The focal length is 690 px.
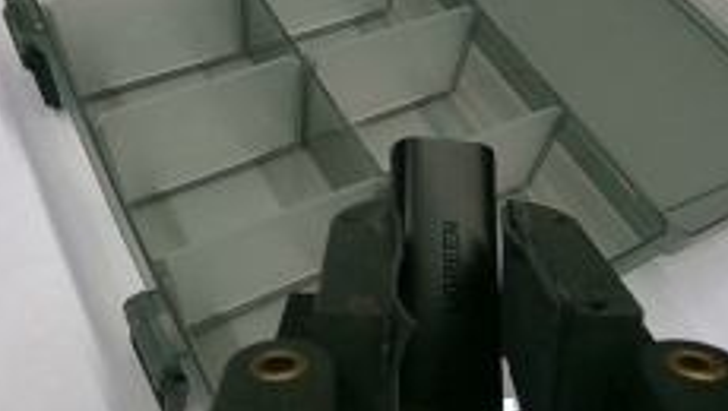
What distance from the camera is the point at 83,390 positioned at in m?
0.19

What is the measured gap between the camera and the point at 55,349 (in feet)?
0.64

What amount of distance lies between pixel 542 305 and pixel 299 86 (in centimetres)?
15.2

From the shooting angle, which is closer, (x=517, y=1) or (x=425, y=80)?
(x=425, y=80)

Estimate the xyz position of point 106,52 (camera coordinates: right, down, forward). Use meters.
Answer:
(-0.085, -0.051, 0.230)

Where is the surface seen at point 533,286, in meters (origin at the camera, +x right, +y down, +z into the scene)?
(0.020, 0.009, 0.079)

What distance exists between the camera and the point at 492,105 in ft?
0.86

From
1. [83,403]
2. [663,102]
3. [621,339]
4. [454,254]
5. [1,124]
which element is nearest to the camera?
[621,339]

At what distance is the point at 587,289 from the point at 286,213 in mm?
110

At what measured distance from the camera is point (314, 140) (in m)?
0.23

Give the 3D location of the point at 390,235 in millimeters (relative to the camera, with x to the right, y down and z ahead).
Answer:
(4, 4, 89)

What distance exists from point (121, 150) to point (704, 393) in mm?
172

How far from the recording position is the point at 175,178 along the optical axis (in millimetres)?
220

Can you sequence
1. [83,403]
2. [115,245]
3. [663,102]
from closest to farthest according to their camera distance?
[83,403] < [115,245] < [663,102]

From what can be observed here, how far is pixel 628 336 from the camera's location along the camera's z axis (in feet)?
0.23

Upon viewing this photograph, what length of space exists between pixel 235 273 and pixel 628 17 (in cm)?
21.2

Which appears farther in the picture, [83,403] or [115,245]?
[115,245]

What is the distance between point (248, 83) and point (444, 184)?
0.397ft

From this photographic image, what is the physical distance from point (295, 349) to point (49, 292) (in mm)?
158

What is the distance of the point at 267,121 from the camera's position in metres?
0.22

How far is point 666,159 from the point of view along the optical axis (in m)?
0.25

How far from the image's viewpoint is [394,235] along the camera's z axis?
0.288ft

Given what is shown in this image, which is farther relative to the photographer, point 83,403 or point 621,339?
point 83,403
